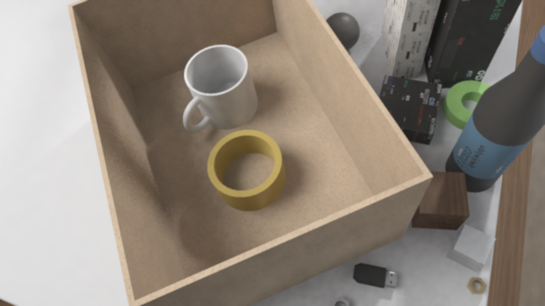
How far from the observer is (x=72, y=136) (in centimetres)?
61.1

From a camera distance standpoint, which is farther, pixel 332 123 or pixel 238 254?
pixel 332 123

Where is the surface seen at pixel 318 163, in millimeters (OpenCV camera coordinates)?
(60, 14, 532)

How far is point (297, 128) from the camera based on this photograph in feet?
1.845

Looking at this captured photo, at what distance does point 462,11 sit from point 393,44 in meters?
0.113

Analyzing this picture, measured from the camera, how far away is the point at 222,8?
0.578 m

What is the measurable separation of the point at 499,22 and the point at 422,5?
87mm

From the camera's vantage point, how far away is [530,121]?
359 millimetres

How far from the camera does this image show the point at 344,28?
22.60 inches

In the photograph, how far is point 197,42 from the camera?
2.001ft

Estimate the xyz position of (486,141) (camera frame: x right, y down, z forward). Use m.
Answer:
(0.211, -0.011, 0.399)

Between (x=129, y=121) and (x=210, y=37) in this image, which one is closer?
(x=129, y=121)

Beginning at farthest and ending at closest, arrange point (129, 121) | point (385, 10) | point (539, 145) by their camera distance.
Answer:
point (539, 145) → point (385, 10) → point (129, 121)

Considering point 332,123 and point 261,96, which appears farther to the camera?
point 261,96

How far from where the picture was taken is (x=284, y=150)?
21.57 inches

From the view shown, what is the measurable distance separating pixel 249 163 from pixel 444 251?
0.263 metres

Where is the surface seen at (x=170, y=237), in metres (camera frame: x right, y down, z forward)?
(-0.125, 0.103, 0.494)

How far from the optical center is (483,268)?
1.469 ft

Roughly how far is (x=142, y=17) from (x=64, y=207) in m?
0.279

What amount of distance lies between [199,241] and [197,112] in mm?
197

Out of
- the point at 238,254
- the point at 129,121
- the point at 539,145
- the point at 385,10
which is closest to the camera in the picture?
the point at 238,254

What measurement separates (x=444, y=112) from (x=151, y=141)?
410 millimetres

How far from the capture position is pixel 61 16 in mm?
750
